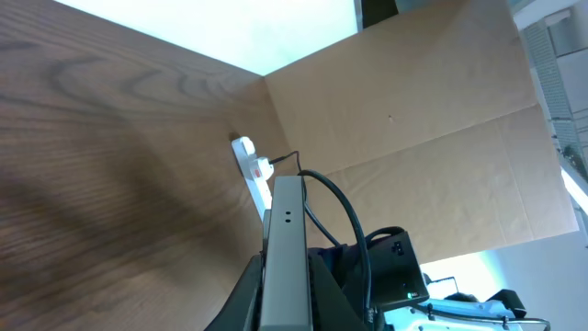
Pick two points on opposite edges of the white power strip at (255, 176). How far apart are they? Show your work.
Real size ≈ 6.9 cm
Edge pixels: (245, 181), (273, 170)
Size in pixels = √((273 − 245)² + (181 − 170)²) = 30 px
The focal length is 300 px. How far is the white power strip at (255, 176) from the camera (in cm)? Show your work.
Depth = focal length × real size ÷ size in pixels = 300 × 6.9 ÷ 30 = 69.0 cm
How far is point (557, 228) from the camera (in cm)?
91.4
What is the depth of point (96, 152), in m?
0.342
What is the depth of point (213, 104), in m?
0.657
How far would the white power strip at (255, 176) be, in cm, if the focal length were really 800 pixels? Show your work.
Depth = focal length × real size ÷ size in pixels = 800 × 6.9 ÷ 30 = 184.0 cm
